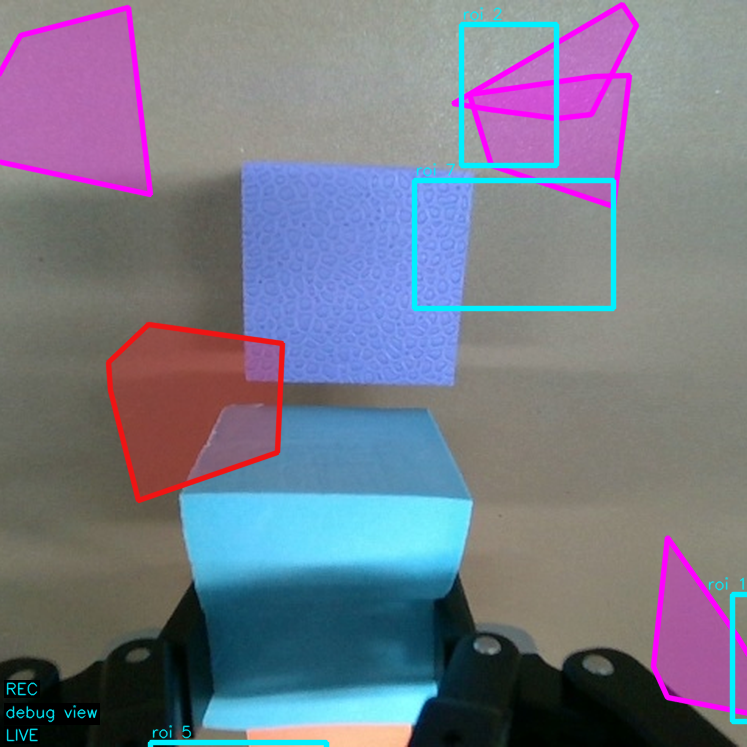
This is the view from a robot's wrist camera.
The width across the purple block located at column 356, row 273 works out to 58 mm.
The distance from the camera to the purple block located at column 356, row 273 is 157 mm.
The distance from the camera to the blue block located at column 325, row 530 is 127 mm.
